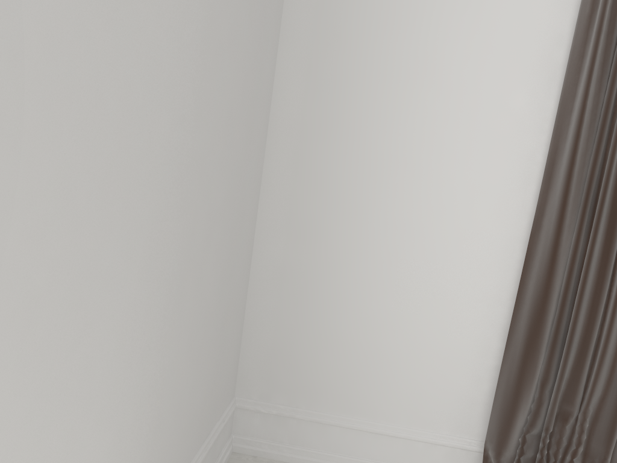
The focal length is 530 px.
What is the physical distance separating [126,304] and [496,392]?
1435mm

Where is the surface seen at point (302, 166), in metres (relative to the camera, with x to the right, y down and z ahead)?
(-0.02, -0.24, 1.97)

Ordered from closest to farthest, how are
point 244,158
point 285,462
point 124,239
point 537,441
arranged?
1. point 124,239
2. point 244,158
3. point 537,441
4. point 285,462

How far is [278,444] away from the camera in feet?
6.74

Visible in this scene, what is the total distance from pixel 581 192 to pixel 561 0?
658 millimetres

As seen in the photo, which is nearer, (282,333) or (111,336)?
(111,336)

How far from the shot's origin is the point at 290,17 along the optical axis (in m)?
1.93

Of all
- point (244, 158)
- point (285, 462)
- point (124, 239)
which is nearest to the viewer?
point (124, 239)

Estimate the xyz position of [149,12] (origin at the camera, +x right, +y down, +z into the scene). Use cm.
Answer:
(-27, -37, 90)

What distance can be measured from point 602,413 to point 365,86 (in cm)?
138

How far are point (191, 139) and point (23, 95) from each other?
1.90 ft

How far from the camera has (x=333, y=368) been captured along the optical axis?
2.02m

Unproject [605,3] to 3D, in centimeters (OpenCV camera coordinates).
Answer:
(94, -72, 169)

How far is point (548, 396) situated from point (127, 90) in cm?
168

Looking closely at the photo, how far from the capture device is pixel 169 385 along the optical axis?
128 cm

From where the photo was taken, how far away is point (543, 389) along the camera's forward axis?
5.97 ft

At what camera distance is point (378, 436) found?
79.2 inches

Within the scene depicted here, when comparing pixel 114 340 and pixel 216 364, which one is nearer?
pixel 114 340

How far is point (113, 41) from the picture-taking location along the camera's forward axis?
0.80 m

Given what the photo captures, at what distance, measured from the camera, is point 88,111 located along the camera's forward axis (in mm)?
757

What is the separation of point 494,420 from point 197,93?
59.3 inches

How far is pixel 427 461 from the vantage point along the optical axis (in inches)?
78.6

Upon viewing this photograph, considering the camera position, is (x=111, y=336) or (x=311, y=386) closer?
(x=111, y=336)
